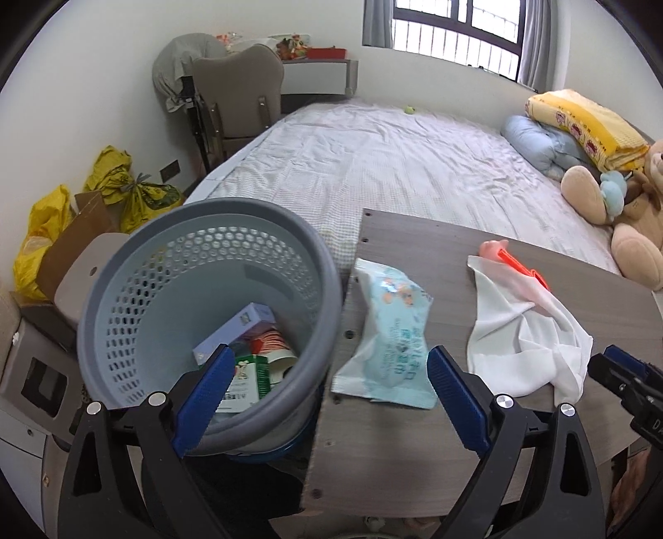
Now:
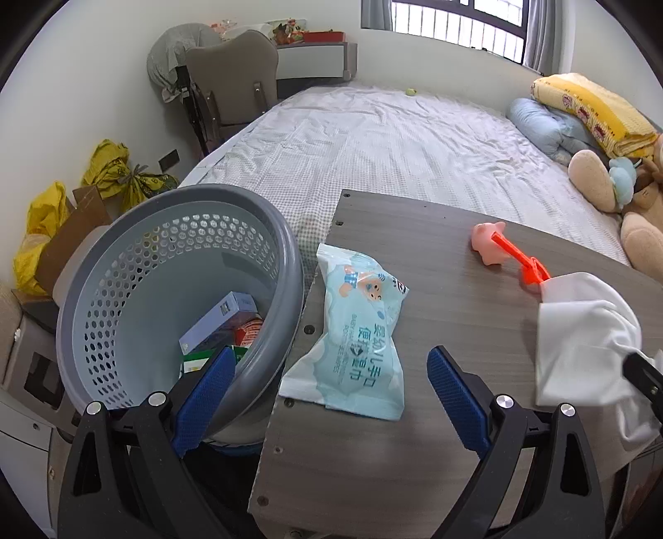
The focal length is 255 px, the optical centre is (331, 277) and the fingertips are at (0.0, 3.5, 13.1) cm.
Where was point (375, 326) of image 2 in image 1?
[413, 328]
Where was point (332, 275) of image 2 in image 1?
[375, 285]
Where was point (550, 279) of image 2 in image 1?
[548, 289]
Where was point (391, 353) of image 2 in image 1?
[425, 351]
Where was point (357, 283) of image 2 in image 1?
[396, 292]
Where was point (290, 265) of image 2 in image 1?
[333, 278]
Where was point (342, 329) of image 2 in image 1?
[389, 330]
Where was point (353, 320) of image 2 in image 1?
[396, 323]
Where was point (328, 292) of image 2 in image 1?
[373, 300]
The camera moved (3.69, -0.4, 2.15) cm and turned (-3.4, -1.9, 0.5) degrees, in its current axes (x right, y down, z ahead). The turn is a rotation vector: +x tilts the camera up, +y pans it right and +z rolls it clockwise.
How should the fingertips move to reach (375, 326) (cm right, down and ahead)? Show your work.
Same point in image 1: (413, 328)
Lens distortion: too large to triangulate
Estimated depth ≈ 14.6 cm
Right of the camera = (x - centre x) * depth / focal length = (375 - 331) * 14.6 / 255 = 2.5 cm
Down from the camera = (y - centre y) * depth / focal length = (326 - 277) * 14.6 / 255 = 2.8 cm
Offset = (right, down, depth) - fingertips = (2.5, 2.8, 14.6) - (0.0, 3.5, 13.1) = (2.5, -0.7, 1.5) cm
Between the fingers? no
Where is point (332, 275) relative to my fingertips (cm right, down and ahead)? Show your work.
Same point in image 1: (375, 285)
Lens distortion: small
Without the rotation = (375, 285) rotated by (3.4, 1.9, -0.5) degrees = (384, 269)
Shift in x = 384 - 332 = 52 px
Pixels from centre = 384 - 331 = 53 px
Depth = (focal length * move right - pixels from centre * move ahead) / shift = (255 * 3.69 - 53 * 2.15) / 52 = (940.95 - 113.95) / 52 = 827 / 52 = 15.9 cm
Right of the camera = (x - centre x) * depth / focal length = (332 - 331) * 15.9 / 255 = 0.1 cm
Down from the camera = (y - centre y) * depth / focal length = (275 - 277) * 15.9 / 255 = -0.1 cm
Offset = (right, down, depth) - fingertips = (0.1, -0.1, 15.9) - (0.0, 3.5, 13.1) = (0.1, -3.6, 2.8) cm
Between the fingers? no
